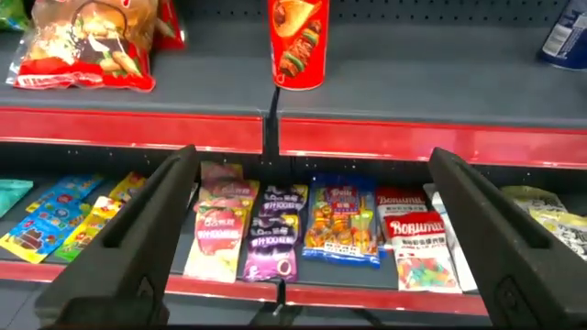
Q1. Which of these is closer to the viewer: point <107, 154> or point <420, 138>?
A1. point <420, 138>

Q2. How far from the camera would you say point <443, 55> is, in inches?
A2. 17.2

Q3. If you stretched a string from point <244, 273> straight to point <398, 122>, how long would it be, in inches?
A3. 18.1

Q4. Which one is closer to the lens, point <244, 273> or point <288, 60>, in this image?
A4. point <288, 60>

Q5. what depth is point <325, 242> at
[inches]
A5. 25.4

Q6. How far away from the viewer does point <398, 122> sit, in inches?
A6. 12.4

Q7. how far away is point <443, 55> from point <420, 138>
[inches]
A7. 7.9

